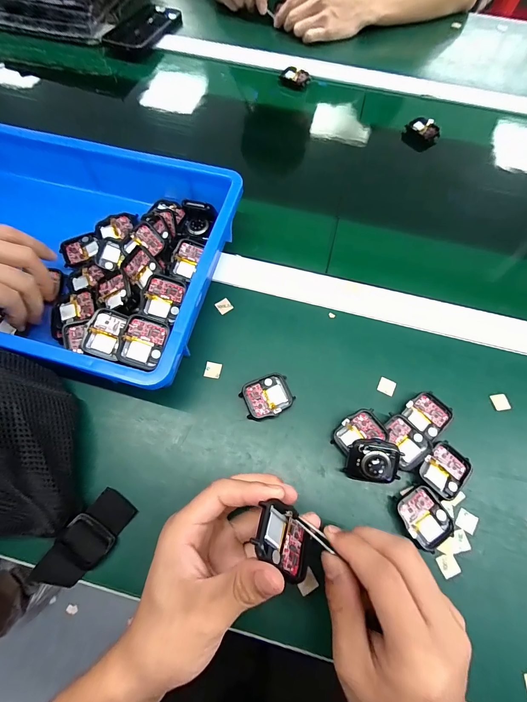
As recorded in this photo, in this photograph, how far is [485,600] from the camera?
0.250m

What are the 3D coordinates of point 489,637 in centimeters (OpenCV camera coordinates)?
(17.3, 21.9, 24.1)

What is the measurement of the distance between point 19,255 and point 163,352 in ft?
0.508

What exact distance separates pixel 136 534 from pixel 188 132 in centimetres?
186.6

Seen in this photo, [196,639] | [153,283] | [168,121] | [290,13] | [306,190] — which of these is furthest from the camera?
[168,121]

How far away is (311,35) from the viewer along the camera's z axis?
1.842 feet

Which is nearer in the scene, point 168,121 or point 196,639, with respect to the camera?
point 196,639

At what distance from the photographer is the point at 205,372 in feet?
1.049

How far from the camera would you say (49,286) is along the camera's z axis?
31.5cm

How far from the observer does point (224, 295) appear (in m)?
0.355

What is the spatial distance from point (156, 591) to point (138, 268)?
27.0cm

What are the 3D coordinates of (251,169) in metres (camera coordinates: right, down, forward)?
(-0.039, -0.581, 1.011)

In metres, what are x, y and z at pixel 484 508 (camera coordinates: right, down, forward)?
(0.194, 0.138, 0.277)

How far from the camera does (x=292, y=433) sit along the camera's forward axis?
30.0cm

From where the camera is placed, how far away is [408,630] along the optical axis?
0.168 metres

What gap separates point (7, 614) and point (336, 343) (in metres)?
0.861

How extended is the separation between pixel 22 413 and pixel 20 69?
80.9 cm

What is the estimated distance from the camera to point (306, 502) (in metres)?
0.277

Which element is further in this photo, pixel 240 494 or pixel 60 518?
pixel 60 518

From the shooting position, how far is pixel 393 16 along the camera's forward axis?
583 mm

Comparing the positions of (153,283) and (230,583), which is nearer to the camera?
(230,583)

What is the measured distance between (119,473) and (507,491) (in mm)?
351

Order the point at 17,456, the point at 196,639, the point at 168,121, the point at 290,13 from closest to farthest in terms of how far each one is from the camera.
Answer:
1. the point at 196,639
2. the point at 17,456
3. the point at 290,13
4. the point at 168,121
